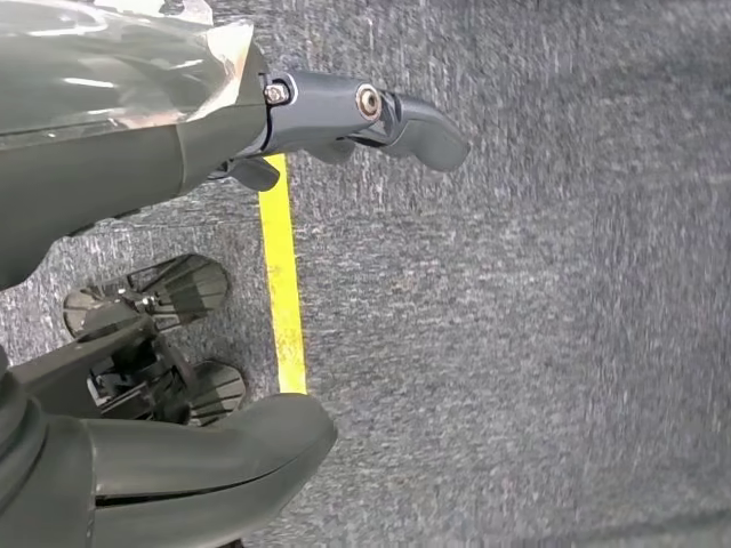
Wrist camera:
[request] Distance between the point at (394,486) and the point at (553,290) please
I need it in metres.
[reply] 0.40
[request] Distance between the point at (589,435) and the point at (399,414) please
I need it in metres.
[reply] 0.37
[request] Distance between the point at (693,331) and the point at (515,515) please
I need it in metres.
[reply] 0.45
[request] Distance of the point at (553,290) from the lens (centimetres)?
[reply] 79
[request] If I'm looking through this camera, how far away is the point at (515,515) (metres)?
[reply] 0.86
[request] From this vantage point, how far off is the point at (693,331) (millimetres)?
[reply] 887
